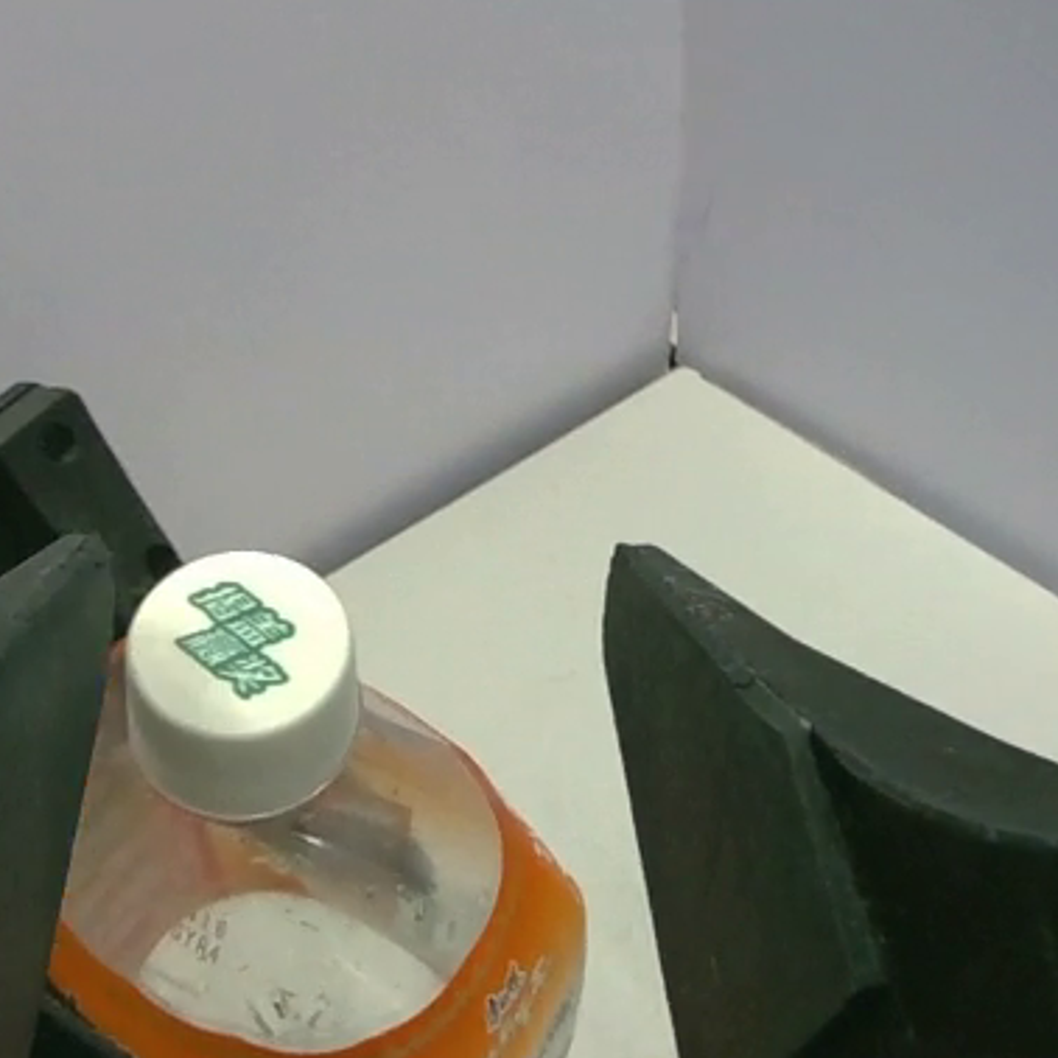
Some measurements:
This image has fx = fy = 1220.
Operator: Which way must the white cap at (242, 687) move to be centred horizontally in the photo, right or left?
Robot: right
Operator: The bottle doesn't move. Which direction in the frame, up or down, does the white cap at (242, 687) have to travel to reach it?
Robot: down
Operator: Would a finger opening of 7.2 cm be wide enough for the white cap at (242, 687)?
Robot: yes
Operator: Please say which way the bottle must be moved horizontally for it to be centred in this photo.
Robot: right
